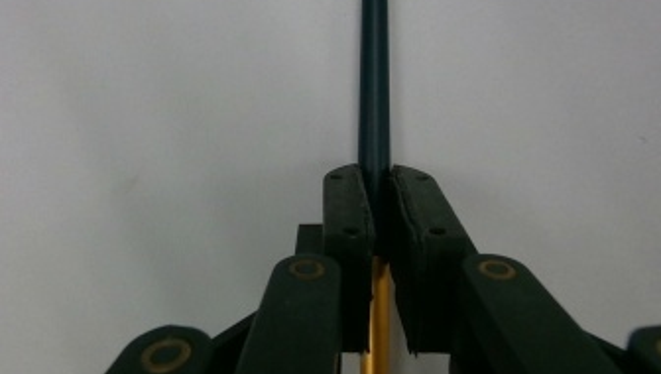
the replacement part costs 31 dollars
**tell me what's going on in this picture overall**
a black gripper is closed around a thin, dark stick-like object with a gold-colored part near the bottom. behind it is a plain, pale grey-white surface with nothing else on it.

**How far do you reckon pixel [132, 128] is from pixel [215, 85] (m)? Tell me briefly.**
Somewhere around 0.025 m.

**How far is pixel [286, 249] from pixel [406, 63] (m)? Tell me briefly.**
I'd say 0.057 m.

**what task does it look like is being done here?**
gripping a thin stick-like object

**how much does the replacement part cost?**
the replacement part costs 31 dollars.

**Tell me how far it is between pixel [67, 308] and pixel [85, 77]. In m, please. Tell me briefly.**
I get 0.061 m.

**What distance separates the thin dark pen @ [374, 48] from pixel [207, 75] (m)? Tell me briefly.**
Best guess: 0.044 m.

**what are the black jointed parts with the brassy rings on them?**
they're the fingers of a gripper.

